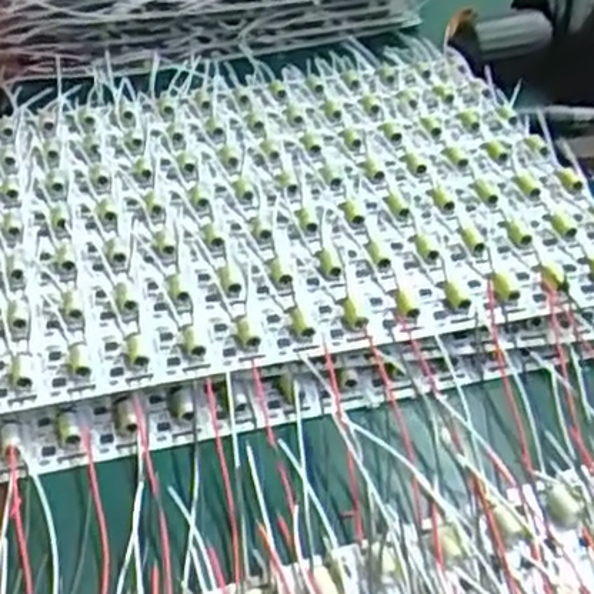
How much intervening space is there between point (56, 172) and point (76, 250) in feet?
0.24

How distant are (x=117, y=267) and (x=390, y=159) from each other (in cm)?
15.4

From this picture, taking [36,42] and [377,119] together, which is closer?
[377,119]

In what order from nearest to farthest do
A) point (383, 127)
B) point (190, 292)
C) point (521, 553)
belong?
1. point (521, 553)
2. point (190, 292)
3. point (383, 127)

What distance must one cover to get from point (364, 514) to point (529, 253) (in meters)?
0.15

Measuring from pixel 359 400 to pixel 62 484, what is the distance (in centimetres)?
12.1

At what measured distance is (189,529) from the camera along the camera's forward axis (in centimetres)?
30.9

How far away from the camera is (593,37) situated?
0.53 m

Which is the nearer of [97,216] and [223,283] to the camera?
[223,283]

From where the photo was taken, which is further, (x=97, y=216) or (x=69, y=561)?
(x=97, y=216)

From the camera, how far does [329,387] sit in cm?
36.7

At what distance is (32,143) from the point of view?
48.9 centimetres

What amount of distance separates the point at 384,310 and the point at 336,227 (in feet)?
0.20

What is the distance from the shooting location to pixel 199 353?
1.169 ft

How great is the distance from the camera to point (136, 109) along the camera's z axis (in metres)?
0.51

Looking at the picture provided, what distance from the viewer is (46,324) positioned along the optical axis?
37.3cm

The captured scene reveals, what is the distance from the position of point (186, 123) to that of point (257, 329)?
0.578ft

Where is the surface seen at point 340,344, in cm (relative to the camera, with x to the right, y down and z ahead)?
(1.8, 1.9, 36.9)

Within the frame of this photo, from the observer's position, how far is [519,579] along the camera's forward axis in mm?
298

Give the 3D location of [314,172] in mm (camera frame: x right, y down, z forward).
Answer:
(9, -63, 460)

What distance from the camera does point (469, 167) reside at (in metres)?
0.46

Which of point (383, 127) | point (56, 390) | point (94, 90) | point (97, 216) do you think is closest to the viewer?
point (56, 390)

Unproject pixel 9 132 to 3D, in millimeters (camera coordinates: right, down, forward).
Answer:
(-161, -92, 501)
